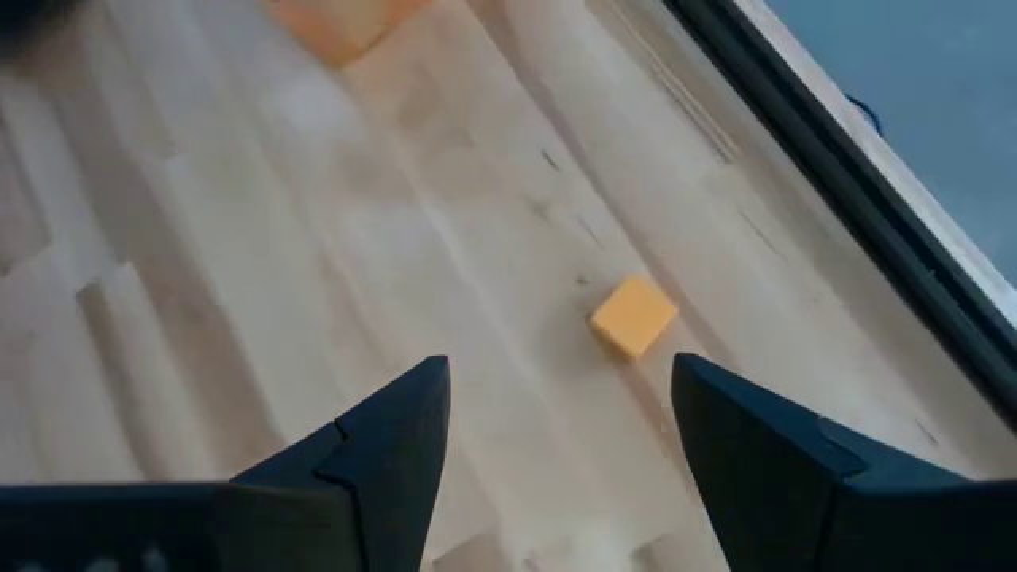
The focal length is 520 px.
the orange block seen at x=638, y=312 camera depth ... 24.5 cm
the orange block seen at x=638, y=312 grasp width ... 3.5 cm
